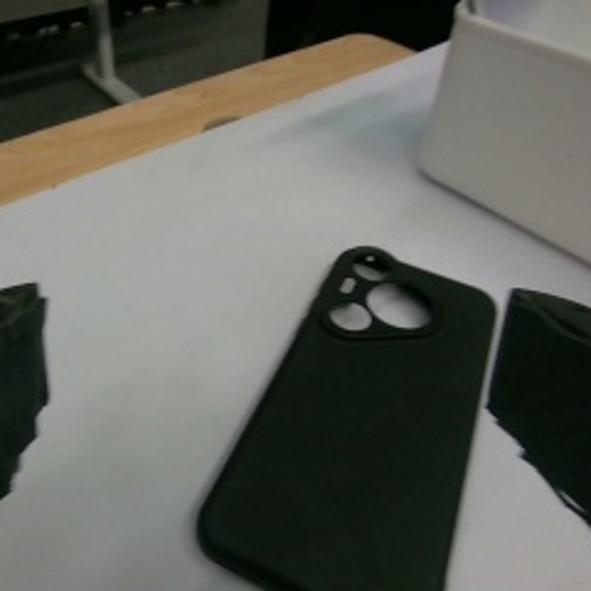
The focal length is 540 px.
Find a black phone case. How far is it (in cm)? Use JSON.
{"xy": [328, 510], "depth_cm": 17.4}
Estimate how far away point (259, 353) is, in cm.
23.0
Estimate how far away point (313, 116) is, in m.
0.38
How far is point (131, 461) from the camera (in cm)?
19.3
